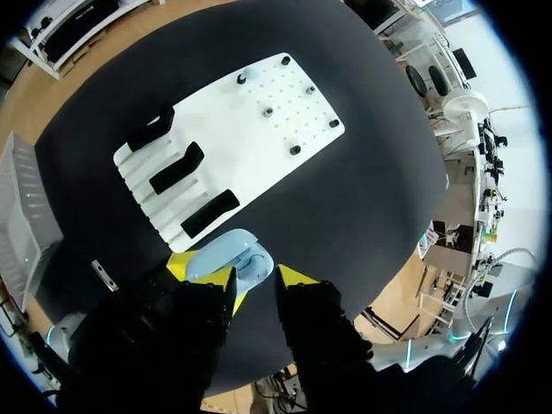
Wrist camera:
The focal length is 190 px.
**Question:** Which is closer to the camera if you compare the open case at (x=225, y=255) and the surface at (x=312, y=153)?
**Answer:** the open case at (x=225, y=255)

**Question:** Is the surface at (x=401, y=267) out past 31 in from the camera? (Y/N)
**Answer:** N

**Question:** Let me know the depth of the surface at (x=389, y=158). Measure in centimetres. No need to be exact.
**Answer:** 30 cm

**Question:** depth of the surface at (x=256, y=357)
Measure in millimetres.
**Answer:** 252 mm

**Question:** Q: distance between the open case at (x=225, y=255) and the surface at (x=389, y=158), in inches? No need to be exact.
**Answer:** 13 in

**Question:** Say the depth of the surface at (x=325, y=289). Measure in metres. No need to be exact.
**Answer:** 0.09 m

